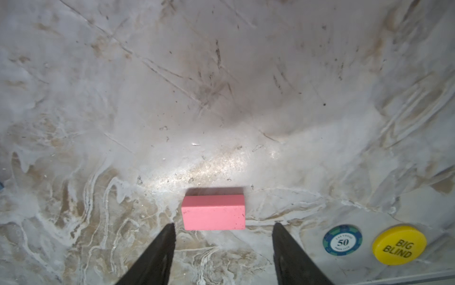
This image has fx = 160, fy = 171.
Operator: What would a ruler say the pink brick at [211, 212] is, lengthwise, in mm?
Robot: 59 millimetres
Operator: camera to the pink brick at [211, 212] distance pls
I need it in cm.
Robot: 14.9 centimetres
